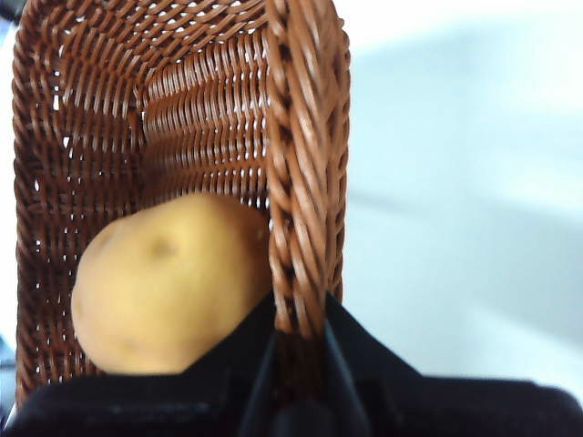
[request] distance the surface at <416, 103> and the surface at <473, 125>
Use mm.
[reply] 47 millimetres
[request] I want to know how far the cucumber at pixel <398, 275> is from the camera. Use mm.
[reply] no cucumber visible
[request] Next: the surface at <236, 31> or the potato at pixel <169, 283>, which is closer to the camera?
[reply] the potato at pixel <169, 283>
